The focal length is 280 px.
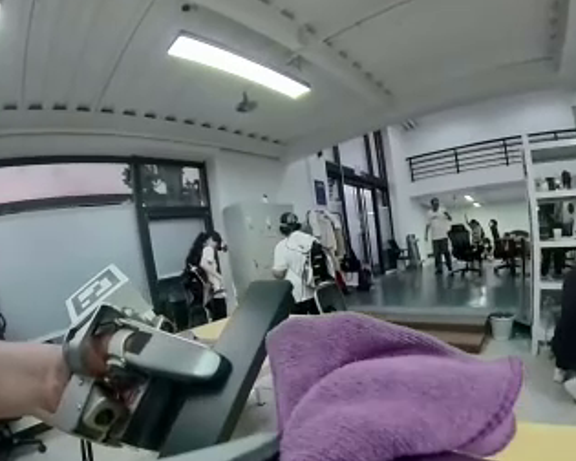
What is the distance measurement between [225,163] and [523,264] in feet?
17.243

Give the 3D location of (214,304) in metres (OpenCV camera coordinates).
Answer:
(-0.708, 0.678, 2.555)

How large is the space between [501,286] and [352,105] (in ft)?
11.312

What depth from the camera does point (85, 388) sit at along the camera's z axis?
0.177 metres

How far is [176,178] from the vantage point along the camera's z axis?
3534 mm

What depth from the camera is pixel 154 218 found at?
3.250m

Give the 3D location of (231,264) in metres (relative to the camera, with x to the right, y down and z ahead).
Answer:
(-0.709, 0.404, 3.449)

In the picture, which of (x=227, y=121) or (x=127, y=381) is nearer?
(x=127, y=381)

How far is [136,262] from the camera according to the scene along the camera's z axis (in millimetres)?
3017

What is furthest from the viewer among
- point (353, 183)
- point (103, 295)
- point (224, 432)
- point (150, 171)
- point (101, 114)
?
point (353, 183)

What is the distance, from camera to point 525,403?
1165 mm

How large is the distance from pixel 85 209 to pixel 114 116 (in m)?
1.001

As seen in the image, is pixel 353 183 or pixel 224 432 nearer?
pixel 224 432

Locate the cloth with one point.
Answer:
(366, 412)

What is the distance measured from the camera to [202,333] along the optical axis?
4.605 ft

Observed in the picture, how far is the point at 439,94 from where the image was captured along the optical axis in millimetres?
2823

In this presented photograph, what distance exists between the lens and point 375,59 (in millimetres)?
2502

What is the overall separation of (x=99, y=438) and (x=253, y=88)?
3.146 metres
